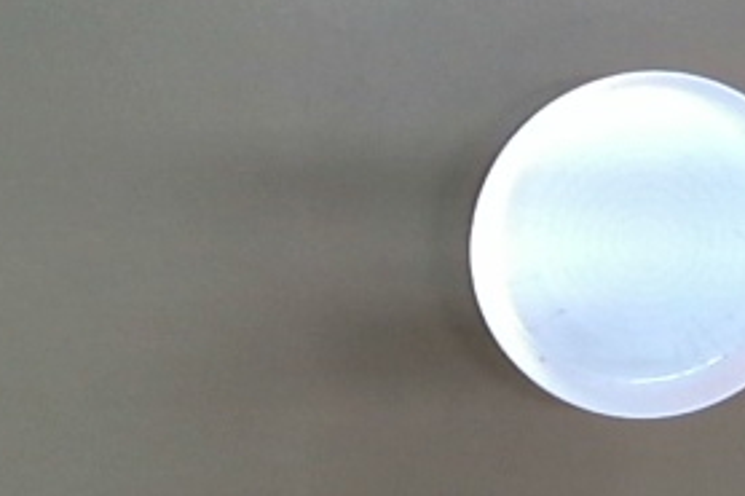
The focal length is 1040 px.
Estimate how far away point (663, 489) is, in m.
0.586
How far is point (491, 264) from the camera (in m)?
0.548
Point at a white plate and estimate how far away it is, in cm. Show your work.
Location: (649, 213)
Opposite edges: (647, 73), (647, 416)
Apparent size = 416 − 73 = 343 px
Physical size ≈ 18.3 cm
Depth = focal length × physical size ÷ apparent size = 1040 × 18.3 ÷ 343 = 55.5 cm
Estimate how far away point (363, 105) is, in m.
0.542
